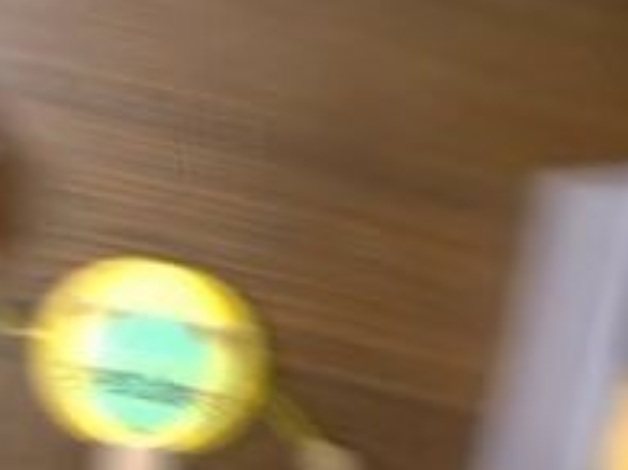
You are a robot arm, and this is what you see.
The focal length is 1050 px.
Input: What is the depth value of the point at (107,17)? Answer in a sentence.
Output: The camera is 27.7 centimetres from the point at (107,17).
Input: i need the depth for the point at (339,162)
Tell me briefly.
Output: Close to 27.8 centimetres.
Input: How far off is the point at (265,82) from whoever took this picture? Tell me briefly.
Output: Somewhere near 27.7 centimetres.
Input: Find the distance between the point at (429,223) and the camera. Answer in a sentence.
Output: The point at (429,223) sits about 27.8 centimetres away.
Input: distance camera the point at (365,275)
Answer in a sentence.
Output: Its depth is about 27.8 centimetres.
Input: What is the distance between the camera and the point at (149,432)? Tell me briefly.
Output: Approximately 27.0 centimetres.
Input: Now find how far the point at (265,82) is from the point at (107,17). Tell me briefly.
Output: Roughly 4.3 centimetres.
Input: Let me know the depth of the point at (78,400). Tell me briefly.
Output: Looks like 27.0 centimetres.
